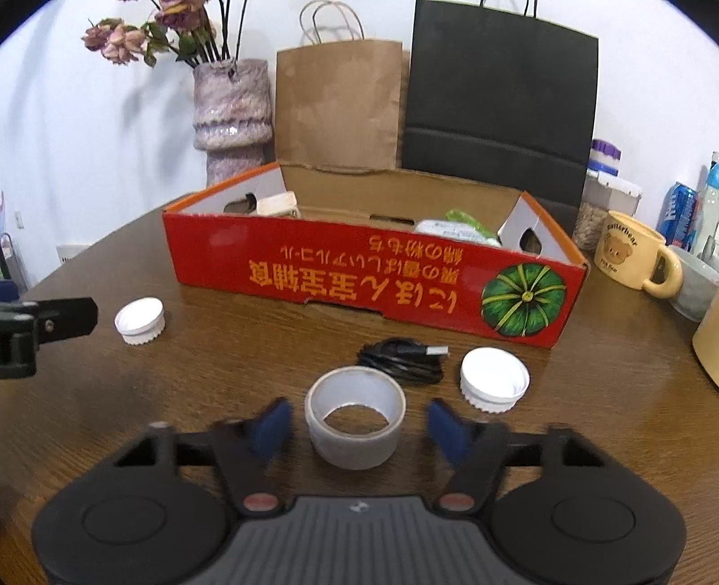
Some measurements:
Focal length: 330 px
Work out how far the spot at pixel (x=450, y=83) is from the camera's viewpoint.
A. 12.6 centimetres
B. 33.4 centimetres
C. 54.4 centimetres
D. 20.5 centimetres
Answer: B
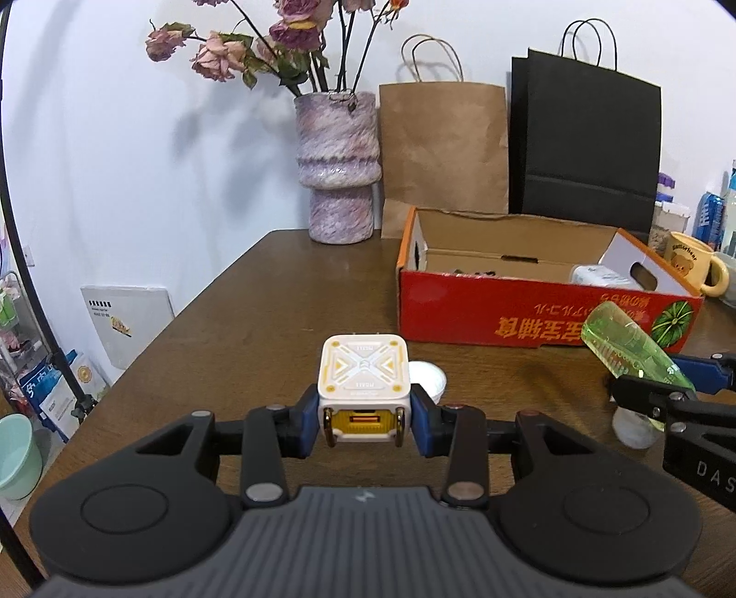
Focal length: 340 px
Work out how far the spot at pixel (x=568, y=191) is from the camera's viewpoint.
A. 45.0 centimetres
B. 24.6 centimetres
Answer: A
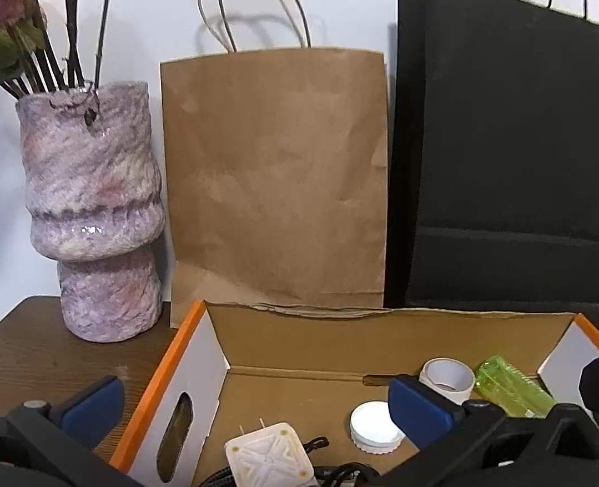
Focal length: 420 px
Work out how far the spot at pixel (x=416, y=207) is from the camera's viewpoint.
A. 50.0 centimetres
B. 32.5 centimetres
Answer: B
